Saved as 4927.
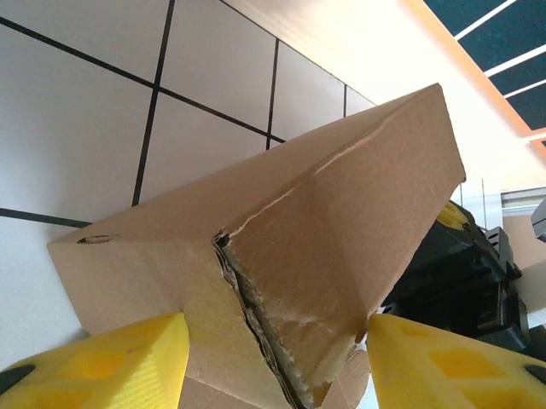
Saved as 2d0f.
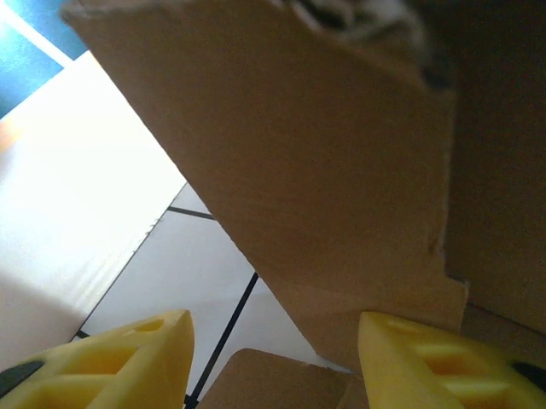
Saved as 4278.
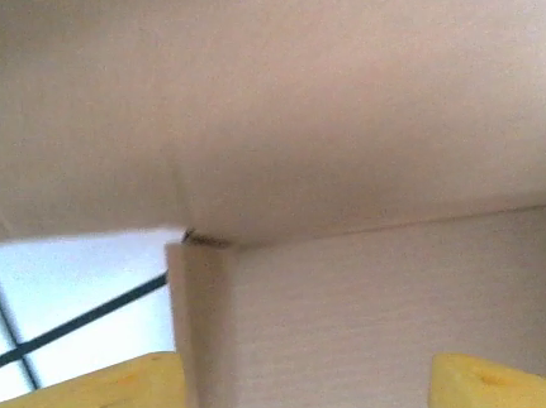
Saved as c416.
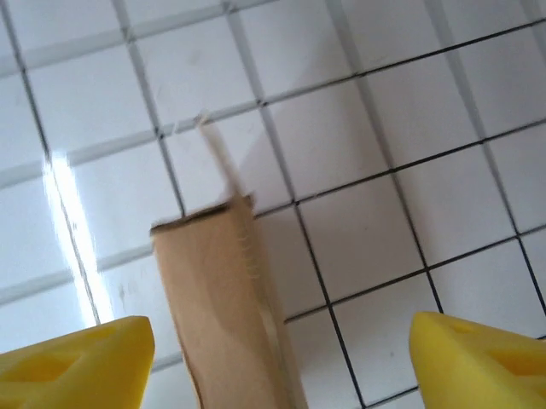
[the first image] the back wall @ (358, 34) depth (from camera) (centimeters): 30
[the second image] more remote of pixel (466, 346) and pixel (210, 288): pixel (210, 288)
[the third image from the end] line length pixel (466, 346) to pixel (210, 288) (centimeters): 15
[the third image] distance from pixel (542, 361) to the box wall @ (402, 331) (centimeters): 5
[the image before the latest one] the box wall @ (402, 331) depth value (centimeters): 18
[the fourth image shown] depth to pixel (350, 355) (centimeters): 31
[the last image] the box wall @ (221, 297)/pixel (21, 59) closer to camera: box wall @ (221, 297)
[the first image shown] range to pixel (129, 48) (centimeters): 22
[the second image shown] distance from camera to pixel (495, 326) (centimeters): 13
